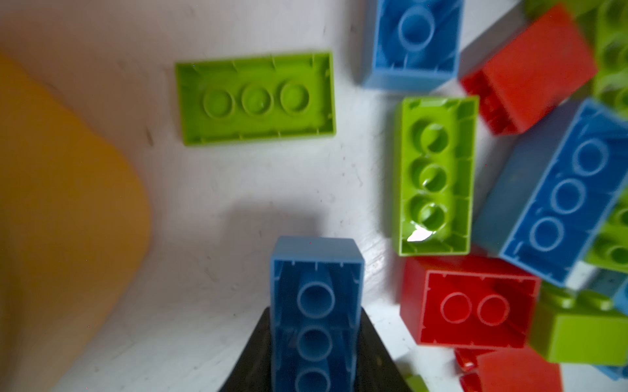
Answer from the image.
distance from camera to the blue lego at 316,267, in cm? Somewhere near 8.1 cm.
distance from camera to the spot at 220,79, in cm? Somewhere near 9.4 cm.
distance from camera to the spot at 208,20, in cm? Somewhere near 10.1 cm.
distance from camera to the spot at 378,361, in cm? Somewhere near 6.5 cm.
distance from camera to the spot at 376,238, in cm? Somewhere near 11.2 cm.
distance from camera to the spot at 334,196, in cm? Somewhere near 11.0 cm.
